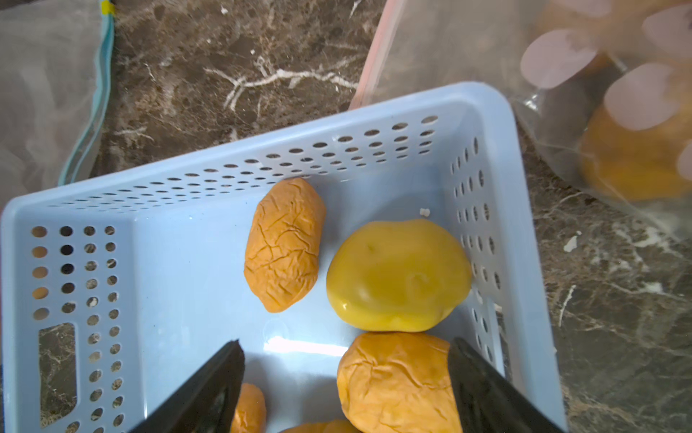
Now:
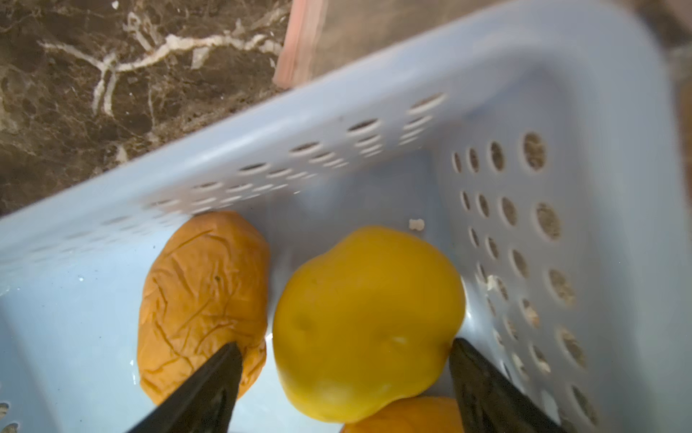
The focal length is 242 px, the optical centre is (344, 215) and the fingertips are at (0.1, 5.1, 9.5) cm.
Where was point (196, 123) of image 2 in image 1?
[284, 119]
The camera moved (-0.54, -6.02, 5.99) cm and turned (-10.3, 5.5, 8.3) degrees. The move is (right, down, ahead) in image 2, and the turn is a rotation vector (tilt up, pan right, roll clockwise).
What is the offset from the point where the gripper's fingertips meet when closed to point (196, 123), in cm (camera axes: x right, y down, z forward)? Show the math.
Same point in image 1: (284, 119)
Lens distortion: small, but non-square pixels can throw off triangulation
Estimated depth: about 13.6 cm
Right of the camera: about -8.3 cm
Down from the camera: about -4.8 cm
From the fingertips = (right, down, depth) - fingertips = (-8.3, -4.8, 13.6) - (0.1, 5.1, 9.5) = (-8.4, -9.9, 4.1) cm
Would the fingertips close on that exact spot? no
